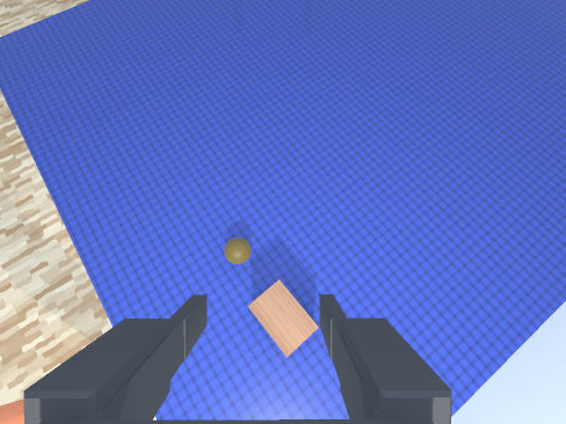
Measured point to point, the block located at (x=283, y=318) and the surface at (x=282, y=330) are 1.6 centimeters apart.
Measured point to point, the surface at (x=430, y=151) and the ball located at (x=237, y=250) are 41.5 centimeters apart.
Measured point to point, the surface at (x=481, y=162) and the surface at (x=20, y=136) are 181.0 centimeters apart.
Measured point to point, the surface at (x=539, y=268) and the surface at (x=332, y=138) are 41.4 centimeters apart.
